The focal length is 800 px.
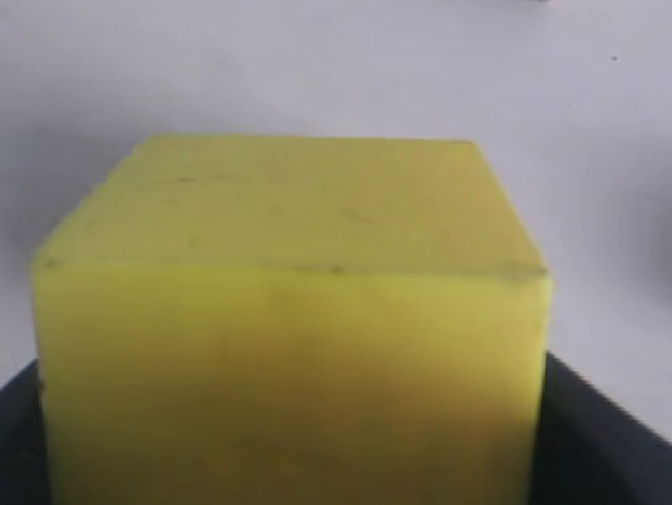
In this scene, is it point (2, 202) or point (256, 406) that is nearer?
point (256, 406)

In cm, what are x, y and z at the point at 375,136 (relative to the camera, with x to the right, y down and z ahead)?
(1.5, -4.4, 30.2)

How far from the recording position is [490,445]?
0.09 meters

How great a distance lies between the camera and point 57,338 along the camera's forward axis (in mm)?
86

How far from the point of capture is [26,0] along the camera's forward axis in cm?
30.9

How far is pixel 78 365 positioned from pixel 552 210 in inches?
9.40

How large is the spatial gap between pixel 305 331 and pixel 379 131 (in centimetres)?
22.4

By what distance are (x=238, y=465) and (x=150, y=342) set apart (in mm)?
17

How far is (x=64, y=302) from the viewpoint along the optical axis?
84 mm

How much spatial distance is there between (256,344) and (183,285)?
0.01m

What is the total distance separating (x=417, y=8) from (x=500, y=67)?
0.04m

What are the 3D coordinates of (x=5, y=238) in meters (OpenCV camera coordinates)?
(-0.134, -0.005, 0.318)

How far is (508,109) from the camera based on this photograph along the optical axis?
297mm

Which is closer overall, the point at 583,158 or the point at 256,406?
the point at 256,406

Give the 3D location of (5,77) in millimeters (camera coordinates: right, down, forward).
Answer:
(-133, -70, 312)

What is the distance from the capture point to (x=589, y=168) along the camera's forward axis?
0.30m

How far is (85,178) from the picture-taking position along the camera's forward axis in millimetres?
313

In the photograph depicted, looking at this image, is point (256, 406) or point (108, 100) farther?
point (108, 100)

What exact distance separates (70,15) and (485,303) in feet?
0.89

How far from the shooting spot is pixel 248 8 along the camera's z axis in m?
0.30

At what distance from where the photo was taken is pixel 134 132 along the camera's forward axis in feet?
1.02
